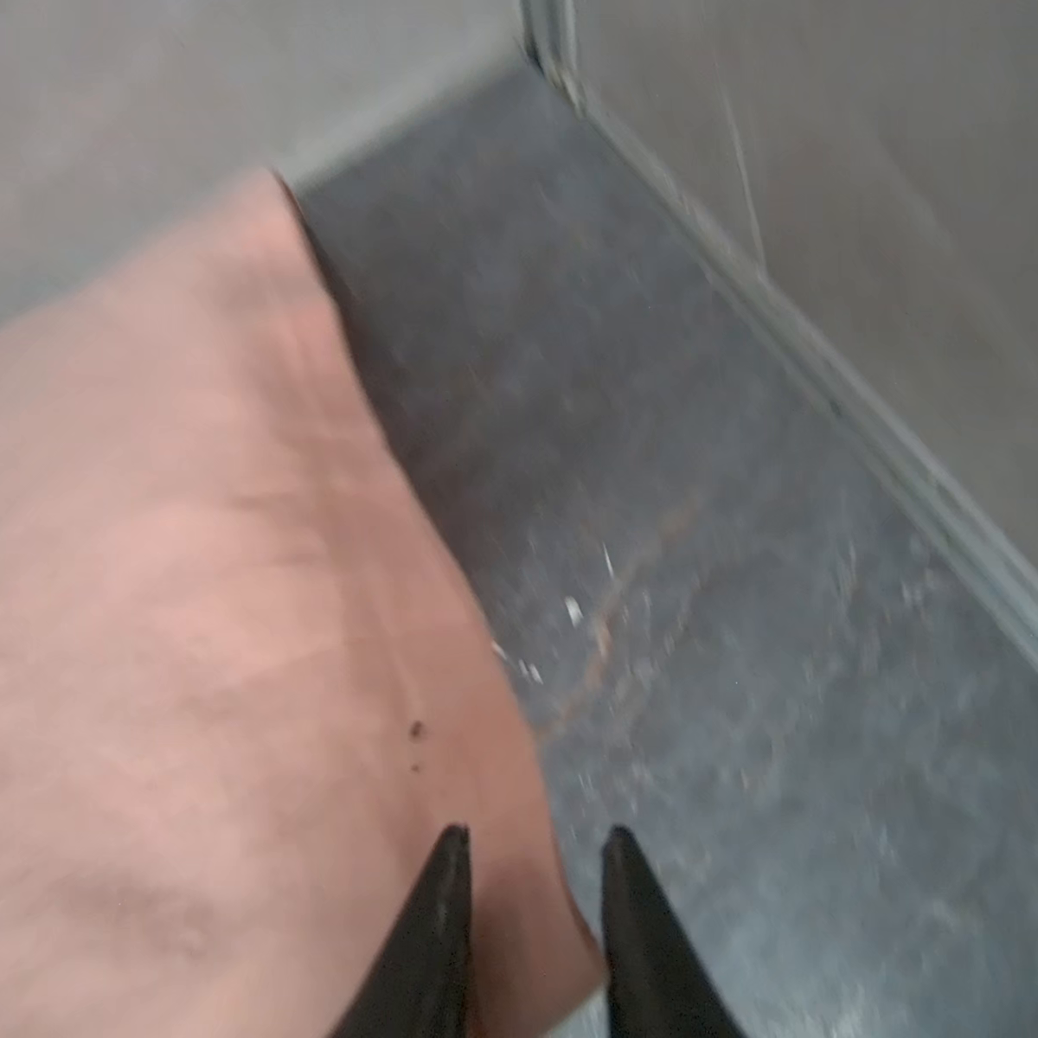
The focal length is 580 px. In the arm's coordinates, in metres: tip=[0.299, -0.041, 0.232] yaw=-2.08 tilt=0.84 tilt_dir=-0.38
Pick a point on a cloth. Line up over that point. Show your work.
Cloth: pixel (137, 715)
Spot straight below the gripper: (529, 852)
Error right in the picture ≈ -0.114 m
Error up in the picture ≈ 0.024 m
Picture right, in the arm's axes = (cos(yaw), sin(yaw)) = (cos(-2.08), sin(-2.08)) = (-0.487, -0.873)
Picture up, in the arm's axes = (-sin(yaw), cos(yaw)) = (0.873, -0.487)
Move = error right × picture right + error up × picture up = -0.114 × (-0.487, -0.873) + 0.024 × (0.873, -0.487) = (0.076, 0.088) m
Target = tip + move = (0.299, -0.041) + (0.076, 0.088) = (0.375, 0.047) m
Length of the move = √(0.076² + 0.088²) = 0.116 m
Lined up before moving (within 0.02 m)? 0.116 ≥ 0.02, so no
